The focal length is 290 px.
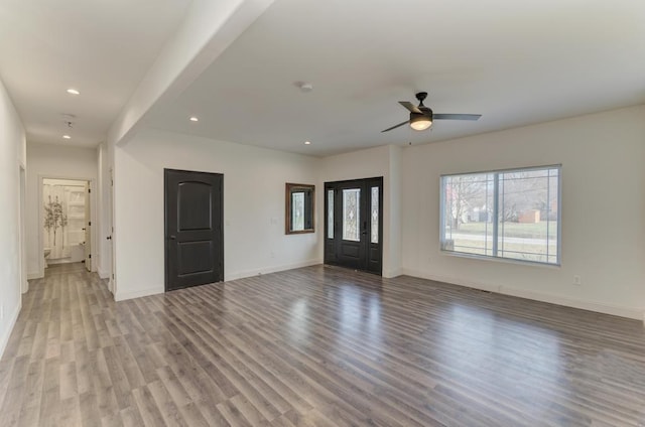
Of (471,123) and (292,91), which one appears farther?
(471,123)

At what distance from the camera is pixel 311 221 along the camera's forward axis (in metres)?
7.58

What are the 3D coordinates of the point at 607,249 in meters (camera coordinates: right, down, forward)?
(4.01, 0.50, 4.11)

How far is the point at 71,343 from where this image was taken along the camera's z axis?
3.12m

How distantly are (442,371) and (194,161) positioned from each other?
508 centimetres

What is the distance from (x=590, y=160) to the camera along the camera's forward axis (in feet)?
13.9

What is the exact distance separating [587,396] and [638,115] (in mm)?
3786

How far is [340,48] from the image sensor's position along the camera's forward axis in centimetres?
247

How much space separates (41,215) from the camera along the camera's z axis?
6.11 meters

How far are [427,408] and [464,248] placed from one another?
409cm

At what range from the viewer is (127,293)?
15.4ft

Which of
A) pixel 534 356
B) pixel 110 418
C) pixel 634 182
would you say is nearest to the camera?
pixel 110 418

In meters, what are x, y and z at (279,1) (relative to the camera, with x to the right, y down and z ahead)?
(-0.28, -1.38, 1.89)

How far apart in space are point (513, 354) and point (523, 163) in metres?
3.24

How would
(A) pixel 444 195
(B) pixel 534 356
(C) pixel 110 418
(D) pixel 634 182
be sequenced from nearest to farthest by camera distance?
1. (C) pixel 110 418
2. (B) pixel 534 356
3. (D) pixel 634 182
4. (A) pixel 444 195

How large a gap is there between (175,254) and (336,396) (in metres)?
4.08

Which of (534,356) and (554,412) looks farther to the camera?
(534,356)

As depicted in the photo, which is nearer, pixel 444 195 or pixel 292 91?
pixel 292 91

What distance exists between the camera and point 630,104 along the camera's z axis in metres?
3.80

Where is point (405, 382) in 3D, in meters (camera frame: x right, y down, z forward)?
(0.70, 1.43, 2.46)

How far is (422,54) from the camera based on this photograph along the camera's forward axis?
2.58m

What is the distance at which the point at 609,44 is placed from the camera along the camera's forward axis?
240cm

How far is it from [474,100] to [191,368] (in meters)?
4.27
